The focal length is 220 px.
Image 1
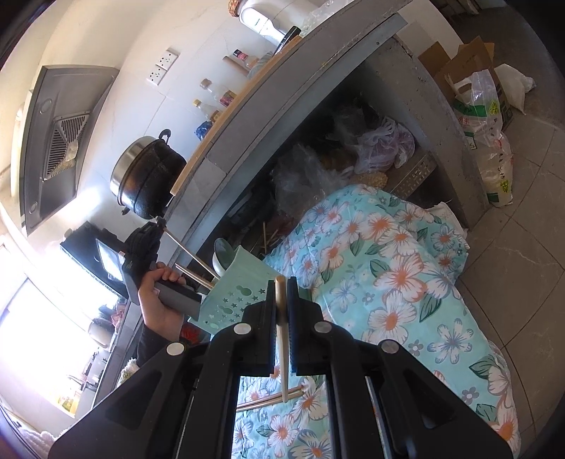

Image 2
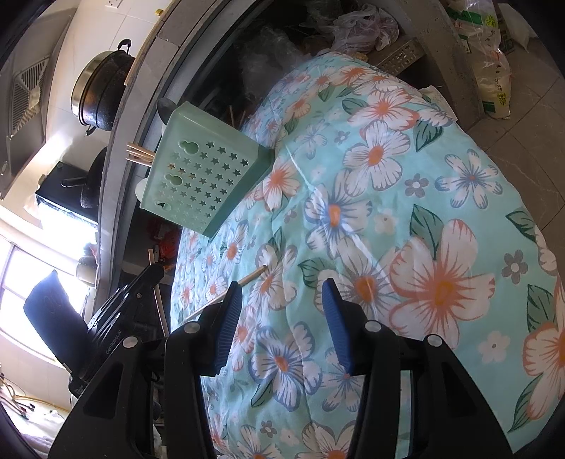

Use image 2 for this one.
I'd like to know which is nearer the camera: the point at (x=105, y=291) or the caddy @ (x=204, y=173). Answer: caddy @ (x=204, y=173)
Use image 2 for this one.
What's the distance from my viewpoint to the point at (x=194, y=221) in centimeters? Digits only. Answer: 33.6
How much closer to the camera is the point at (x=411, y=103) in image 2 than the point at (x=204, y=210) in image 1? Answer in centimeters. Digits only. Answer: 30.2
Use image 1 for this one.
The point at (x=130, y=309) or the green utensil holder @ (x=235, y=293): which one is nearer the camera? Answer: green utensil holder @ (x=235, y=293)
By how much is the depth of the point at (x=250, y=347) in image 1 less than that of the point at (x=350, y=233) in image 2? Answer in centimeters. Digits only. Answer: 7.6
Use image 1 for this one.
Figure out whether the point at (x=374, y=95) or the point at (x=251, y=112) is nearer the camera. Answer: point at (x=251, y=112)
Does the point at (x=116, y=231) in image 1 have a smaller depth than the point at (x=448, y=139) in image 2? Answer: No
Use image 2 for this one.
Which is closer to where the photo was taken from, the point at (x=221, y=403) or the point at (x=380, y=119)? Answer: point at (x=380, y=119)
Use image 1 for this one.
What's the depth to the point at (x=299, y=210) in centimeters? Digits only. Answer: 64.3
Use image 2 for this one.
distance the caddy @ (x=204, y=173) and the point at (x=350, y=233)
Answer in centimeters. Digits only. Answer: 20.7
